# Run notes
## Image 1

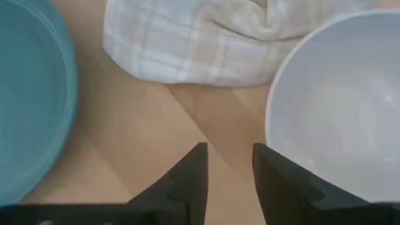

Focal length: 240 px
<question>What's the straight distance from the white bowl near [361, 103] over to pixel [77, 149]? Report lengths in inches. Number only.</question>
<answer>11.1</answer>
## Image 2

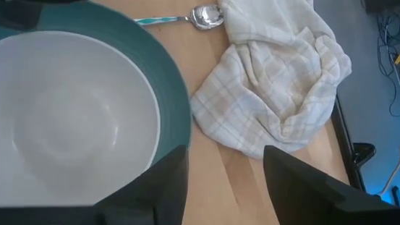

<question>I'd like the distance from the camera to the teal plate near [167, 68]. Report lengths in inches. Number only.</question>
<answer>11.6</answer>
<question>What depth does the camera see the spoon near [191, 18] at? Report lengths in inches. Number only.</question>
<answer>13.6</answer>
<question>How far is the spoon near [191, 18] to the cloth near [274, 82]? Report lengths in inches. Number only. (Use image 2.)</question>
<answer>6.3</answer>
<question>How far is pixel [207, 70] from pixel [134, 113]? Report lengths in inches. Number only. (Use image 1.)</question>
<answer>3.4</answer>
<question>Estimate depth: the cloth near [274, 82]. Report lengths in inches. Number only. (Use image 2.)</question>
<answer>14.6</answer>
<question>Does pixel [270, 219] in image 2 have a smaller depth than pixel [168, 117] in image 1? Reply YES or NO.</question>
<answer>NO</answer>
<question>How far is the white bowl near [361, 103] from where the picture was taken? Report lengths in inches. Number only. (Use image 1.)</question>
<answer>8.6</answer>
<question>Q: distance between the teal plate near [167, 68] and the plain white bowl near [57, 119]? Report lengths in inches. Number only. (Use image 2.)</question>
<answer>5.2</answer>
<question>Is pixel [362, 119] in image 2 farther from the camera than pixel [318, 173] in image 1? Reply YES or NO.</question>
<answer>YES</answer>
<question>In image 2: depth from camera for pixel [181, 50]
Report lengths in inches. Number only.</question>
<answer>13.2</answer>
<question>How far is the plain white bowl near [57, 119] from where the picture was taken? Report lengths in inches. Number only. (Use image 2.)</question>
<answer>9.2</answer>
